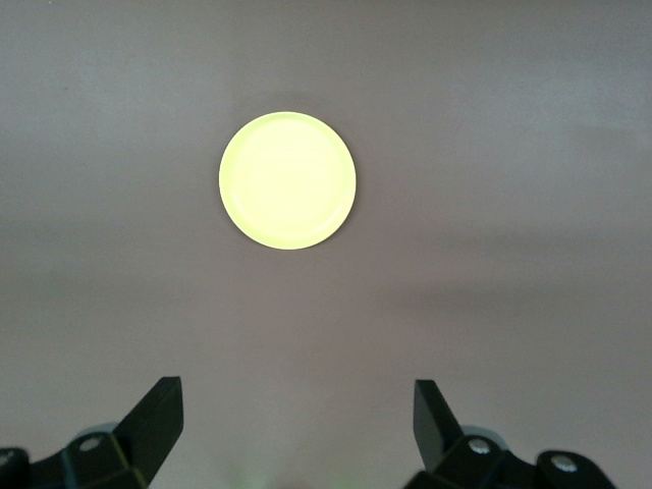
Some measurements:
Measure the width of the yellow plate from the image. Give it in cm.
About 18.5 centimeters, judging by the image.
Checking: how far is the yellow plate from my camera right now, in cm?
Roughly 54.4 centimeters from the viewpoint.
